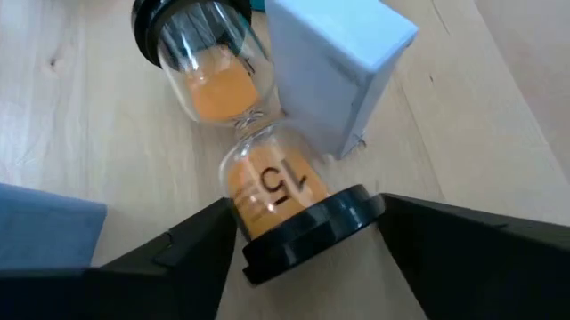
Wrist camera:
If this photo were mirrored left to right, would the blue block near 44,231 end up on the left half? No
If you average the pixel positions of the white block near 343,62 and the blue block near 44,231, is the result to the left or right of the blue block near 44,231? Right
